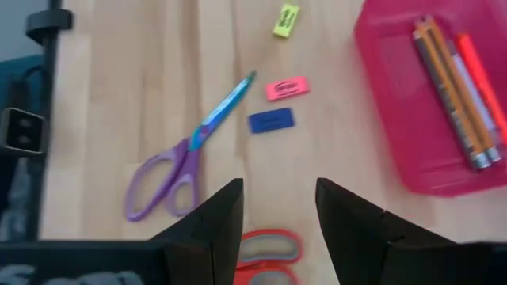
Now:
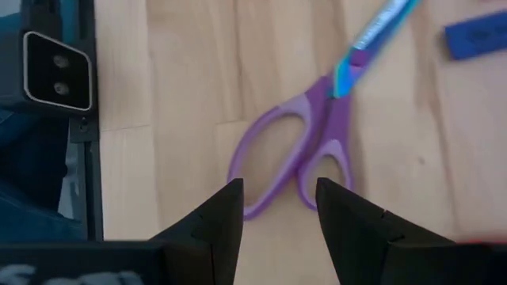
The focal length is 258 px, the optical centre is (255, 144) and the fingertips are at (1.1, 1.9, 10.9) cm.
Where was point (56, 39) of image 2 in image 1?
[26, 110]
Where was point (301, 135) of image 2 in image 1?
[169, 171]
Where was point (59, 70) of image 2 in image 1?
[24, 128]
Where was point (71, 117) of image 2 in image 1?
[25, 157]
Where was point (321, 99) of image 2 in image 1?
[182, 151]
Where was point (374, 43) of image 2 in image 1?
[213, 122]
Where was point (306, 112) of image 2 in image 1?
[174, 158]
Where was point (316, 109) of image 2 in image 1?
[179, 157]
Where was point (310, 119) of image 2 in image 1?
[175, 162]
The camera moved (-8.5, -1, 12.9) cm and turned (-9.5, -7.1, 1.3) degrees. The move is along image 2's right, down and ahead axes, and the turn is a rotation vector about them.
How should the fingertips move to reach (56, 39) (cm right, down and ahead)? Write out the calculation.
Same point in image 1: (26, 110)
Lens distortion: small
With the camera's turn undone = (26, 110) rotated by (9.5, 7.1, -1.3) degrees = (71, 75)
Disparity in y = 75 - 39 = 36 px
Pixels from centre = 75 - 144 = -69 px
Depth = (focal length · move down - pixels from centre · move ahead) / disparity = (258 · (-1) - (-69) · 12.9) / 36 = (-258 - (-890.1)) / 36 = 632.1 / 36 = 17.6 cm
Right of the camera ≈ -13.8 cm
Down from the camera ≈ -7.2 cm
Offset = (right, down, depth) - fingertips = (-13.8, -7.2, 17.6) - (1.1, 1.9, 10.9) = (-14.9, -9.1, 6.7) cm
Is that point where the fingertips would close? no
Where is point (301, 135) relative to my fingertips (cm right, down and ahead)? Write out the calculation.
Same point in image 1: (169, 171)
Lens distortion: small
With the camera's turn undone = (169, 171) rotated by (9.5, 7.1, -1.3) degrees = (204, 129)
Disparity in x = 204 - 301 = -97 px
Pixels from centre = 204 - 255 = -51 px
Depth = (focal length · move right - pixels from centre · move ahead) / disparity = (258 · (-8.5) - (-51) · 12.9) / (-97) = (-2193 - (-657.9)) / (-97) = -1535.1 / (-97) = 15.8 cm
Right of the camera = (x - centre x) · depth / focal length = (301 - 255) · 15.8 / 258 = 2.8 cm
Down from the camera = (y - centre y) · depth / focal length = (135 - 144) · 15.8 / 258 = -0.6 cm
Offset = (right, down, depth) - fingertips = (2.8, -0.6, 15.8) - (1.1, 1.9, 10.9) = (1.7, -2.5, 4.9) cm
Is that point where the fingertips would close? no
